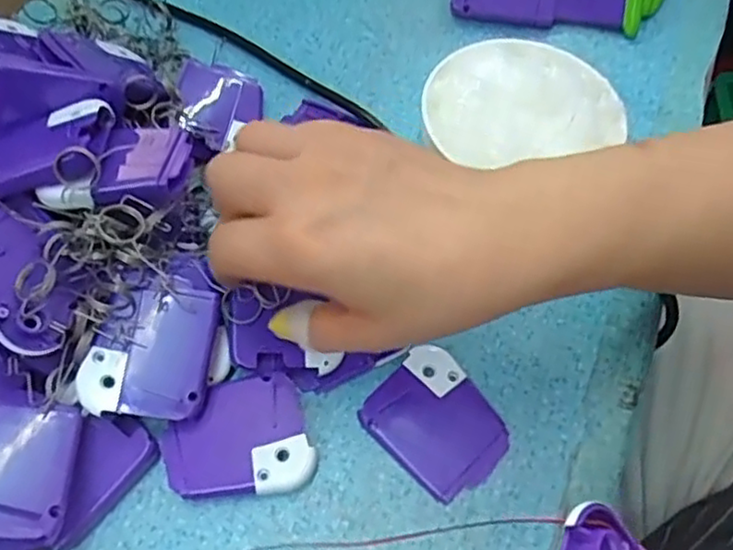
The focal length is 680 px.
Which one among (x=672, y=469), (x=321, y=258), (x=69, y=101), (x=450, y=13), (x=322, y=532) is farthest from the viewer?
(x=672, y=469)

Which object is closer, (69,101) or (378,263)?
(378,263)

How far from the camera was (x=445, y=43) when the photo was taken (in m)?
0.41

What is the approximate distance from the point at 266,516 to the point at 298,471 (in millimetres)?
24

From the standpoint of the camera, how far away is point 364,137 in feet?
0.85

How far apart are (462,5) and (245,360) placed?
0.26 m

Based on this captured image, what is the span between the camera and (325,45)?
0.42m

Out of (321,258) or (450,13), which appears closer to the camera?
(321,258)

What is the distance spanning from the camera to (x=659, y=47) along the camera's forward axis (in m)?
0.42

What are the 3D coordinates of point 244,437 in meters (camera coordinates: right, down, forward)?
(-0.053, 0.071, 0.293)

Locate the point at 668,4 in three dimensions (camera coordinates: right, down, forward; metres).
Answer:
(0.197, -0.177, 0.441)

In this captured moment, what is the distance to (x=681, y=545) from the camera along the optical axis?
0.39 m

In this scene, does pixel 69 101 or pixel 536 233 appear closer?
pixel 536 233

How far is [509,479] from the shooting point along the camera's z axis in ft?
0.98

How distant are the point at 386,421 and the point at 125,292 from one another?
129 millimetres

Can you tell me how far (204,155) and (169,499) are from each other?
0.574 ft

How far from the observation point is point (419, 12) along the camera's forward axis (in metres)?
0.43

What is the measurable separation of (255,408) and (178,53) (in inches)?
9.02

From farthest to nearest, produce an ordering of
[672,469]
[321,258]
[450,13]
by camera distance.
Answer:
[672,469], [450,13], [321,258]

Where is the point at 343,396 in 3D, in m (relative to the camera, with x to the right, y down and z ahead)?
(-0.011, 0.057, 0.316)

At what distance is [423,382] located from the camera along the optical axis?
1.028 ft

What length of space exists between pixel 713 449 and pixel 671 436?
2.9cm

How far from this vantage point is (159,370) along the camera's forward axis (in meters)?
0.29
